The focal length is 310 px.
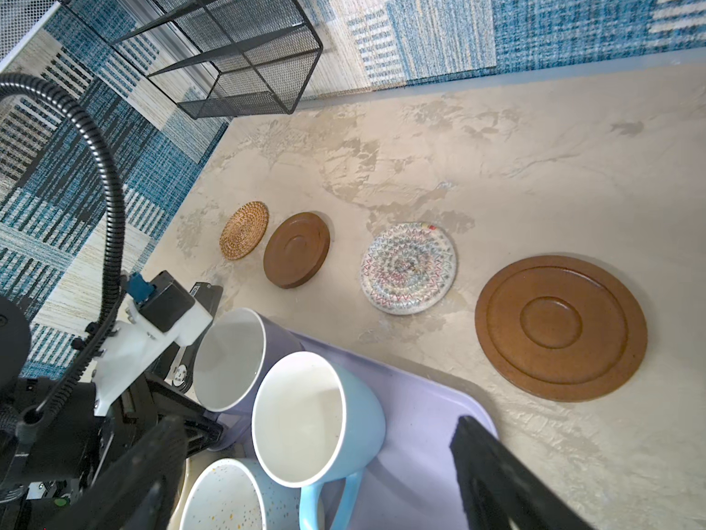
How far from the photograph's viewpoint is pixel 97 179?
60.2 cm

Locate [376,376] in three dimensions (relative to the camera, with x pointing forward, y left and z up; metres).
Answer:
(0.318, -0.022, -0.104)

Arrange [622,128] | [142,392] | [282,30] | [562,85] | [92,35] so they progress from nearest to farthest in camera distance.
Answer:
1. [142,392]
2. [622,128]
3. [562,85]
4. [282,30]
5. [92,35]

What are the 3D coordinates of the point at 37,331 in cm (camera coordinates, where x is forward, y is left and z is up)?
(57.3, 65.1, -12.8)

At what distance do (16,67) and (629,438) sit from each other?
36.04 inches

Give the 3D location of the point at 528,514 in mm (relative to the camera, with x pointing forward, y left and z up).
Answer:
(68, -35, -47)

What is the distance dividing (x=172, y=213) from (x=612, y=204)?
2.683 feet

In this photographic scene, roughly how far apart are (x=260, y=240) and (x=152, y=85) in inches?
18.81

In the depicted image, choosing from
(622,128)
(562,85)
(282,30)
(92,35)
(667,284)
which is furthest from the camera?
(92,35)

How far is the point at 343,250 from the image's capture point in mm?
408

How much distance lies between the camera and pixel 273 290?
1.429ft

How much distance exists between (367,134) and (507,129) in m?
0.192

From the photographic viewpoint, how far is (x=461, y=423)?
96mm

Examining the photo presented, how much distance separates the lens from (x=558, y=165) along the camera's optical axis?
33.0 centimetres

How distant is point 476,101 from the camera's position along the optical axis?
41.2 centimetres

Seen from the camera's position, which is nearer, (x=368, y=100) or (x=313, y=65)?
(x=313, y=65)

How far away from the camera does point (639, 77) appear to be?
0.332 metres

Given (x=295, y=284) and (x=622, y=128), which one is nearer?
(x=622, y=128)

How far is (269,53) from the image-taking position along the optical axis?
0.556 meters

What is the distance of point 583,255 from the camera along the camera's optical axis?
0.289m

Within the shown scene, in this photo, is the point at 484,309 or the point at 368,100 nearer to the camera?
the point at 484,309

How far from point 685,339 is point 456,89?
0.345m

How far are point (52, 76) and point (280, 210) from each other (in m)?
0.501
